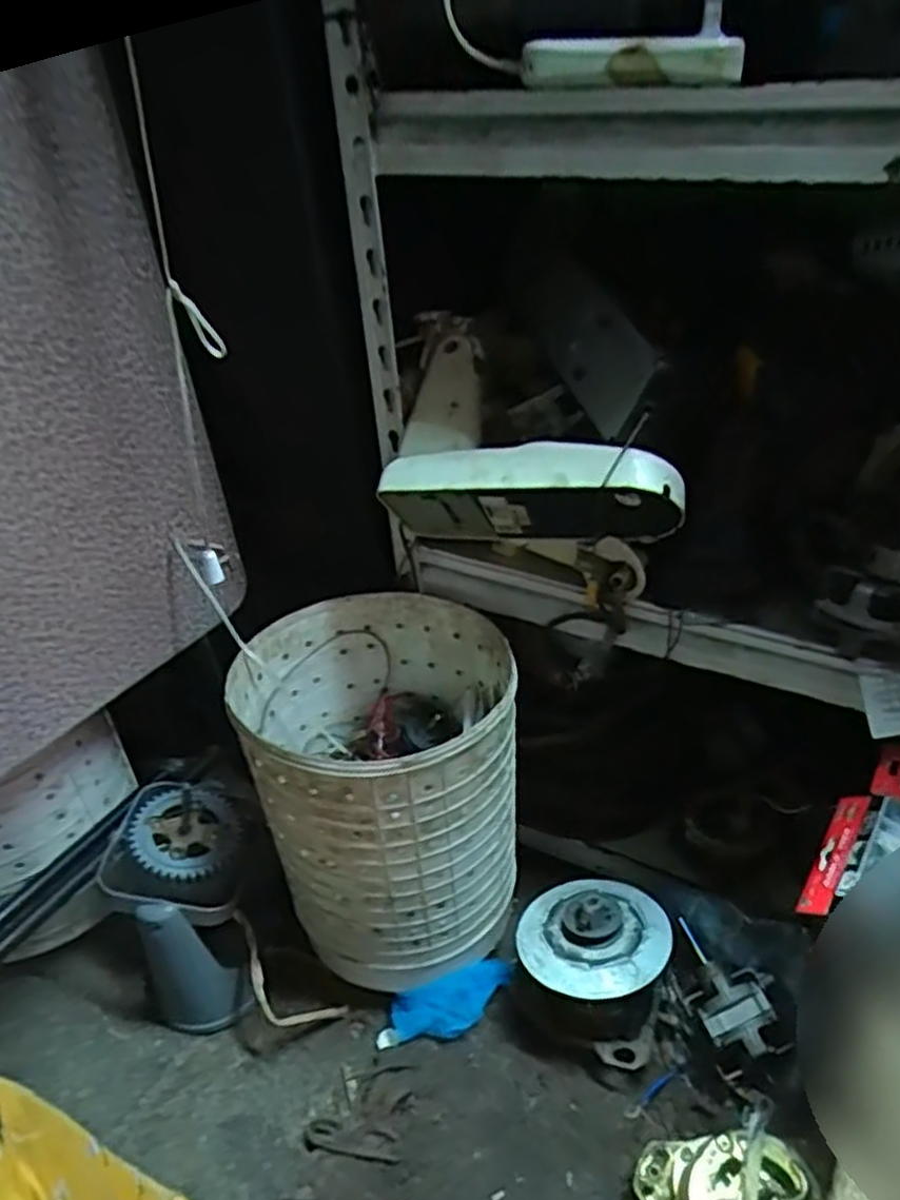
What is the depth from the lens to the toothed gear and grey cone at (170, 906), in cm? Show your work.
Edge pixels: (172, 783), (178, 1032)
Physical size parallel to the image plane ~ 27.2 cm
Apparent size = sqrt((178 - 172)**2 + (1032 - 783)**2) = 249 px
Focal length ~ 790 px
Distance = focal length * physical size / apparent size = 790 * 27.2 / 249 = 86.3 cm
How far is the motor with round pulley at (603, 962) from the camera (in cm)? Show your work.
Edge pixels: (604, 879), (606, 1063)
Physical size parallel to the image plane ~ 19.2 cm
Apparent size = sqrt((606 - 604)**2 + (1063 - 879)**2) = 184 px
Distance = focal length * physical size / apparent size = 790 * 19.2 / 184 = 82.4 cm
